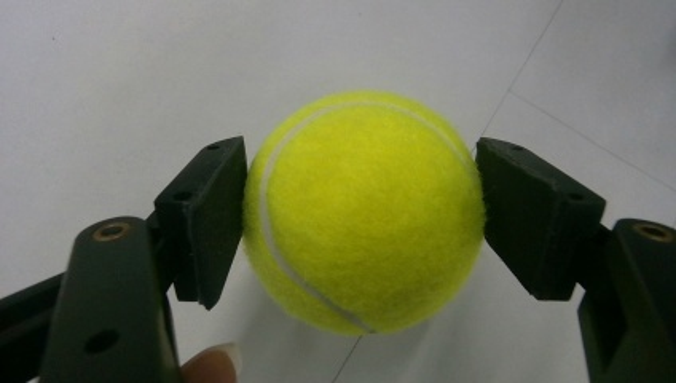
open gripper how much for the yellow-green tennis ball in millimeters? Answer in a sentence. For the yellow-green tennis ball, the width is 68 millimeters.
